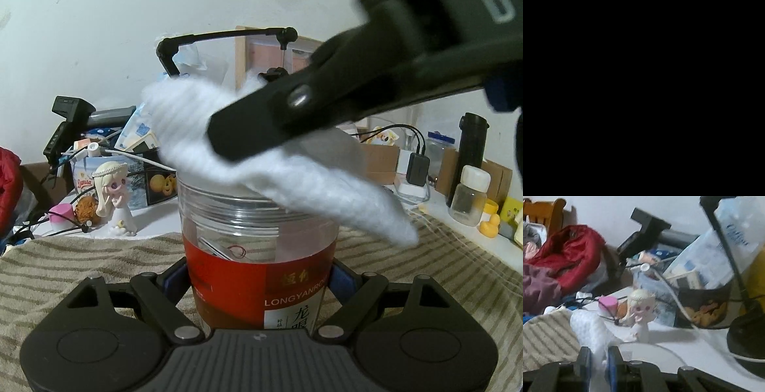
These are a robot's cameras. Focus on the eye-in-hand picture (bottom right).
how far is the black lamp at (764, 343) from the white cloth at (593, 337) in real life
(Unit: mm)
Around 337 mm.

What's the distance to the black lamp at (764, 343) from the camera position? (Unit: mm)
Roughly 364 mm from the viewpoint.

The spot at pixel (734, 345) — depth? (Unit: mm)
376 mm.

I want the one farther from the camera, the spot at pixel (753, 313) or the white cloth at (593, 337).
The spot at pixel (753, 313) sits farther back.

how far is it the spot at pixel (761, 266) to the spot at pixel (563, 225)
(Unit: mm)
~805 mm

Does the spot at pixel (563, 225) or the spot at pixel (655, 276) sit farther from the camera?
the spot at pixel (563, 225)

